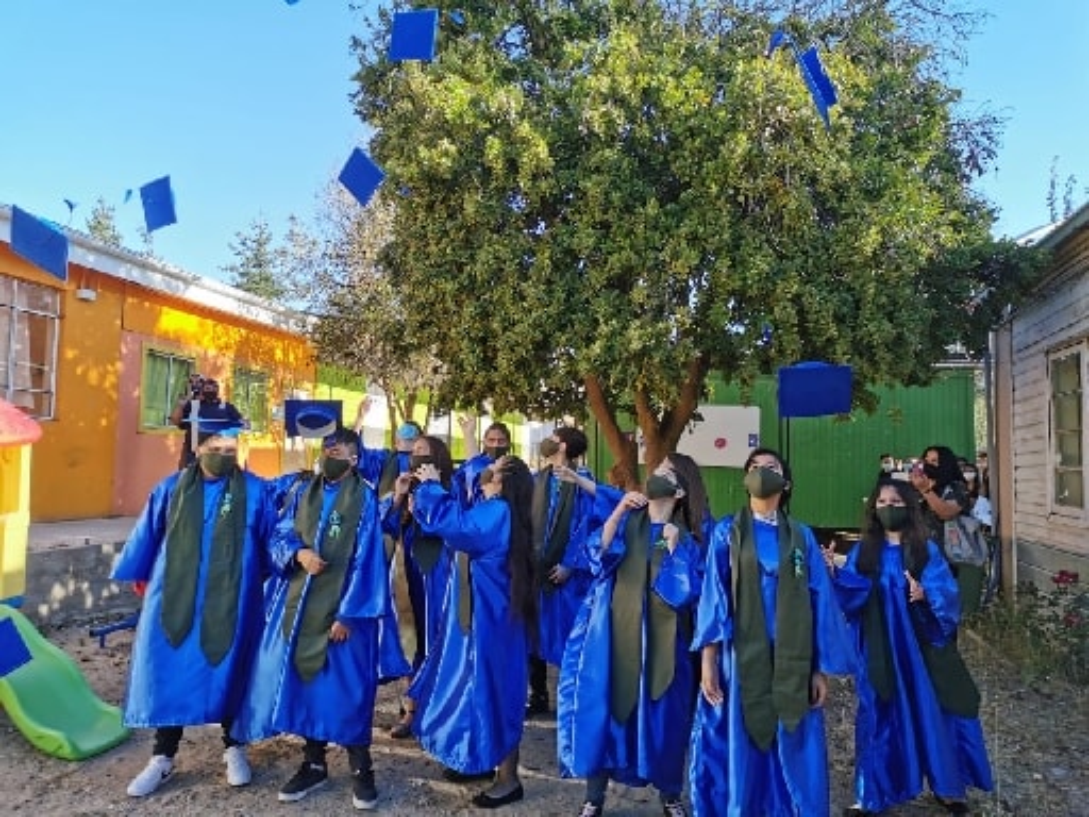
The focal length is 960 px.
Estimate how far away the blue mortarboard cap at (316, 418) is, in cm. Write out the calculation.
Edge pixels: (283, 418), (342, 418)
True size ≈ 33.1 cm
Size in the image = 342 - 283 = 59 px
Distance = focal length × true size / size in the image = 960 × 33.1 / 59 = 538.6 cm
